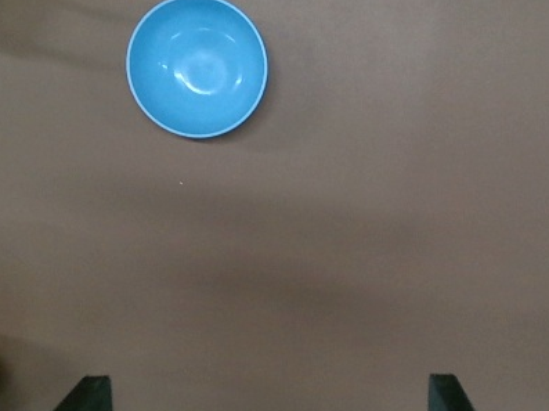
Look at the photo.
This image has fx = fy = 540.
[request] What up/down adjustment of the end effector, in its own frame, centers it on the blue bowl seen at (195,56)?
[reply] Move the gripper 15.8 cm up.
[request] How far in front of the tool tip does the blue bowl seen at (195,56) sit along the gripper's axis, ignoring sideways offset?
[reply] Roughly 39.8 cm ahead of the tips.
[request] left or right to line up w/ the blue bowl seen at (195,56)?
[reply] Easy: left.
